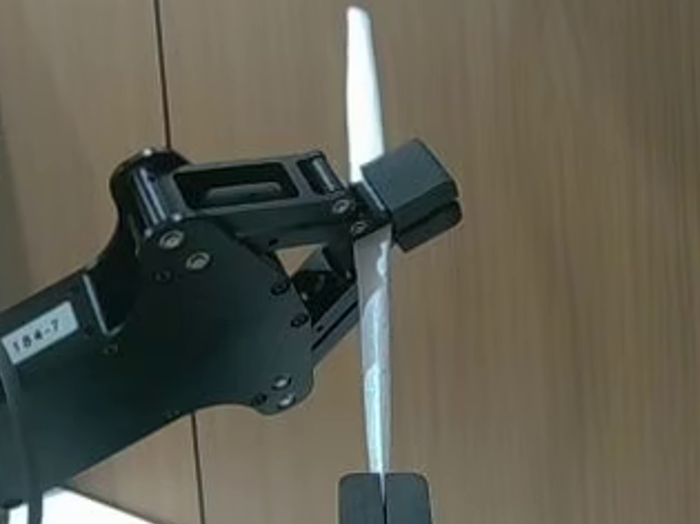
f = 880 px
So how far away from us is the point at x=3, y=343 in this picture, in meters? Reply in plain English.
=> The distance between the lens and the point at x=3, y=343 is 0.200 meters.
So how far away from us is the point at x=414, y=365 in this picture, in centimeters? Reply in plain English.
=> Along the camera's viewing axis, the point at x=414, y=365 is 48.1 centimeters out.
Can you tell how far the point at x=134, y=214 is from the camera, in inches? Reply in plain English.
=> Relative to the camera, the point at x=134, y=214 sits at a depth of 7.4 inches.
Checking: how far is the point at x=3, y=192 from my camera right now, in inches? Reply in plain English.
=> From the lens, the point at x=3, y=192 is about 33.0 inches away.
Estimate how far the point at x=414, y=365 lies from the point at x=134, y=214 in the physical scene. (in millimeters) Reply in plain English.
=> The segment joining the point at x=134, y=214 and the point at x=414, y=365 has a length of 313 millimeters.
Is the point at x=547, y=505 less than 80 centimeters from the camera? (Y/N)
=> Y.
